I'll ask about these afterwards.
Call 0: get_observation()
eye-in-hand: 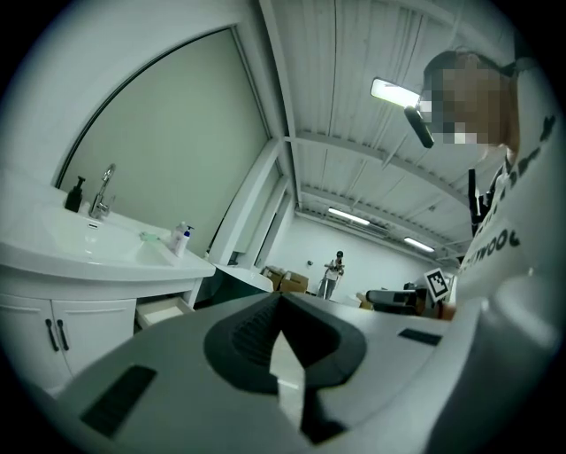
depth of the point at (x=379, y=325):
5.0 cm
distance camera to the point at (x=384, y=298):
21.8 cm
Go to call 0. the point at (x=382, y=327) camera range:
4.8 cm
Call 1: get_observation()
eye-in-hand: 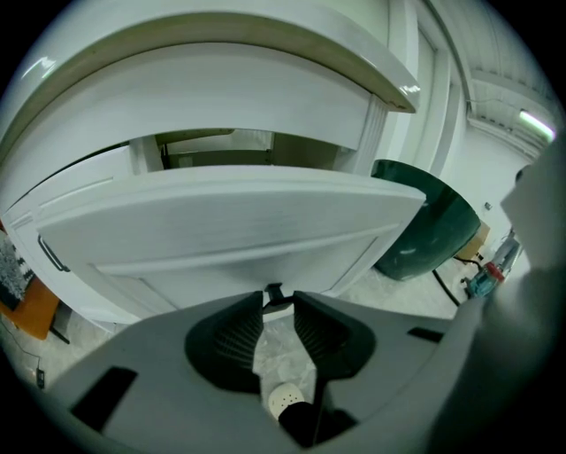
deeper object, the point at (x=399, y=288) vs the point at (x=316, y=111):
the point at (x=399, y=288)
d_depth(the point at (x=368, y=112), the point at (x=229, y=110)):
3.5 cm
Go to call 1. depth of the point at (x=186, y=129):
9.7 cm
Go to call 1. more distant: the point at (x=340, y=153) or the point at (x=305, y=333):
the point at (x=340, y=153)
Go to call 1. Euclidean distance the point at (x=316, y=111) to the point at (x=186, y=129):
14.0 cm
